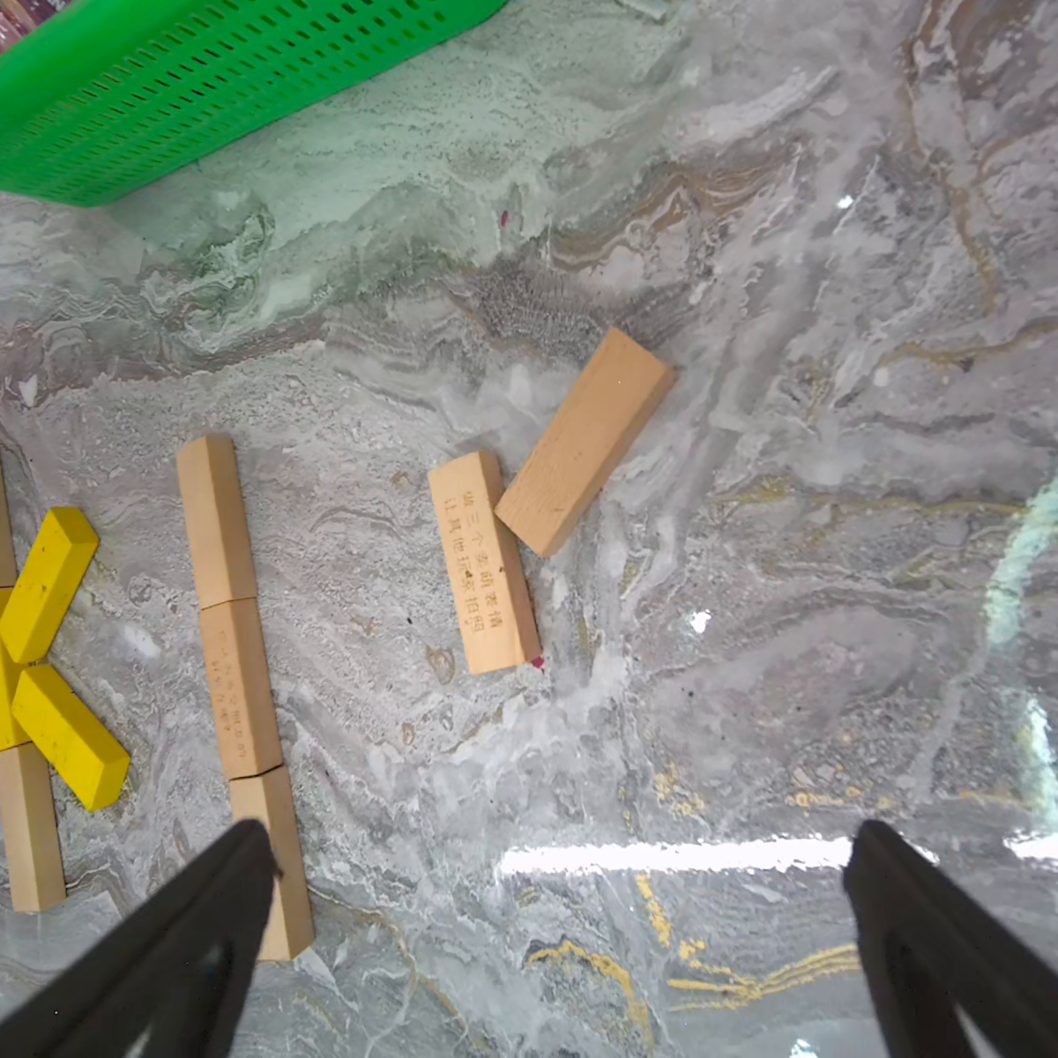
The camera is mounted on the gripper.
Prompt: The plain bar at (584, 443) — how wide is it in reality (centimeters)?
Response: 2.7cm

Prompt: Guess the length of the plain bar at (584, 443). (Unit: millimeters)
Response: 74mm

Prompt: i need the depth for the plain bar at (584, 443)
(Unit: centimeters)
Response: 20.2cm

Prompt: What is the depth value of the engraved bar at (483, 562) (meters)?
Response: 0.219m

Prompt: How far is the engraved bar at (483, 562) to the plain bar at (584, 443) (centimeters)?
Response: 5.6cm

